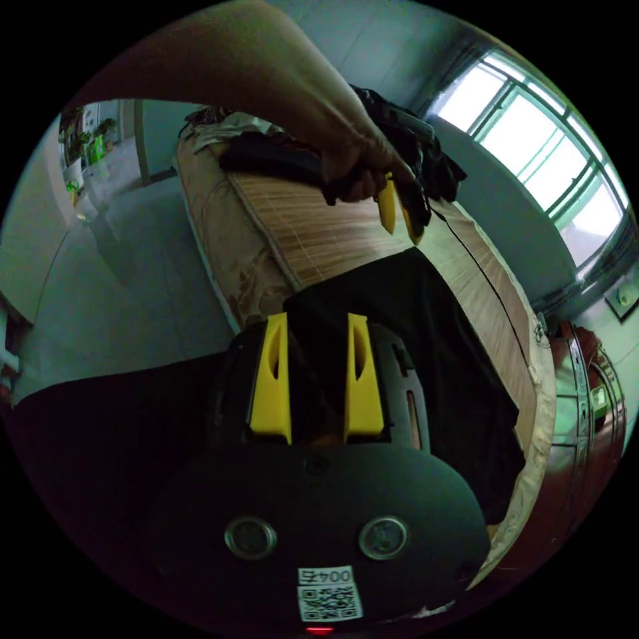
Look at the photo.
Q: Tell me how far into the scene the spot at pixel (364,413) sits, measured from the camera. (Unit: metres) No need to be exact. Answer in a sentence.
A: In this image, the depth of the spot at pixel (364,413) is roughly 0.06 metres.
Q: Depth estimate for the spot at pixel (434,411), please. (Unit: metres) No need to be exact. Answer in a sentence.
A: Along the camera's viewing axis, the spot at pixel (434,411) is 0.18 metres out.
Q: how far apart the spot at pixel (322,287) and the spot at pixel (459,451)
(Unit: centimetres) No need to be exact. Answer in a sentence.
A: The distance of the spot at pixel (322,287) from the spot at pixel (459,451) is about 29 centimetres.
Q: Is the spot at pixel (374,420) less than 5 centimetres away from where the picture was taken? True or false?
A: false
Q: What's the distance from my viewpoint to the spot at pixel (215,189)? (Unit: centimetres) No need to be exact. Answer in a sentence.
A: The estimated depth of the spot at pixel (215,189) from the camera is 29 centimetres.
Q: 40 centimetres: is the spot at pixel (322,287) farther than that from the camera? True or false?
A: false
